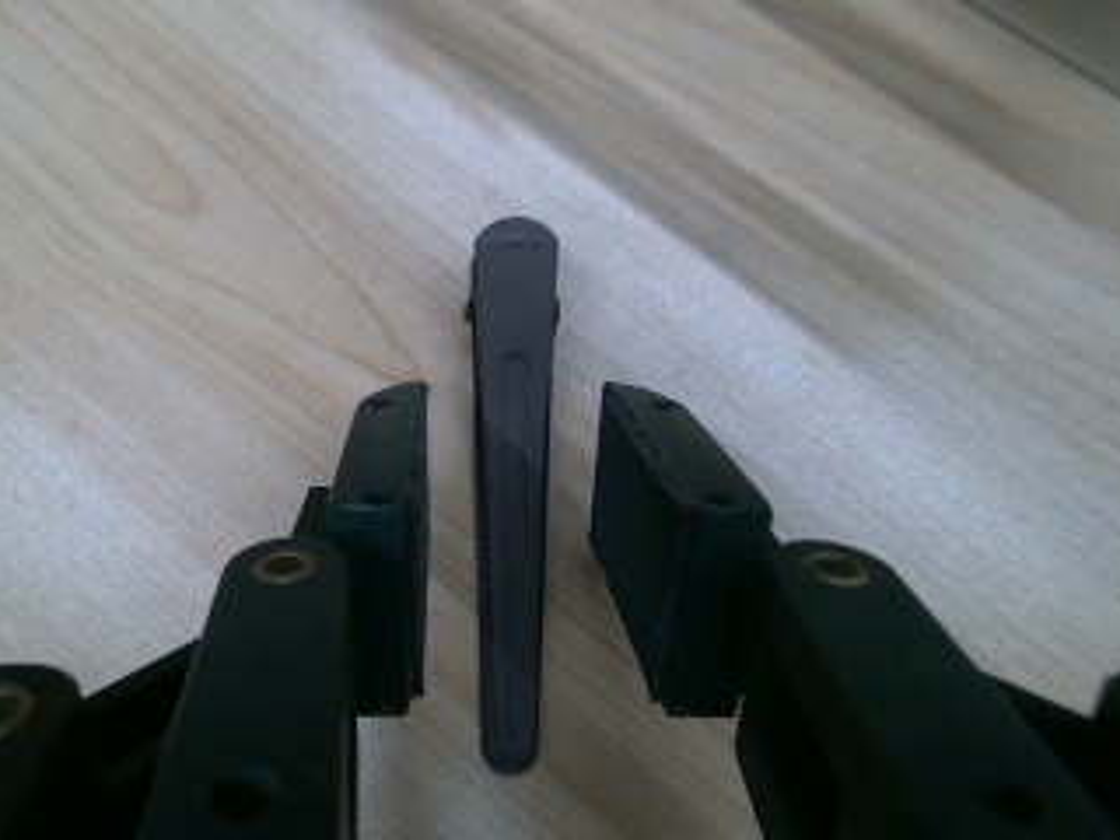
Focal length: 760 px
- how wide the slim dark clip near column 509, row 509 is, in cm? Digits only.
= 1.0
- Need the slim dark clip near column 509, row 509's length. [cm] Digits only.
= 7.5
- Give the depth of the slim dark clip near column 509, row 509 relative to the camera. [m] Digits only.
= 0.110
